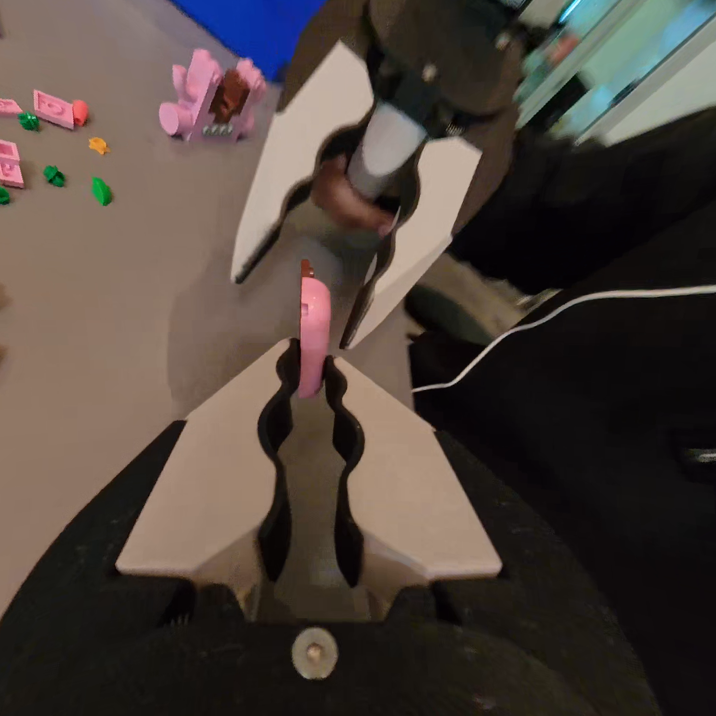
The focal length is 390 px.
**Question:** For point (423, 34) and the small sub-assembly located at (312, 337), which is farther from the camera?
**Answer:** point (423, 34)

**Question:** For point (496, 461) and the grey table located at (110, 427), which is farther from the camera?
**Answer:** point (496, 461)

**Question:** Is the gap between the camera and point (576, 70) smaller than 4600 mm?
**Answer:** Yes.

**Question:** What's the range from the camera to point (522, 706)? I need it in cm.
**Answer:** 4.4

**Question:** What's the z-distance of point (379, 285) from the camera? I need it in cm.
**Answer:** 15.5

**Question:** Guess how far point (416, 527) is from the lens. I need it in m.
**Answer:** 0.070

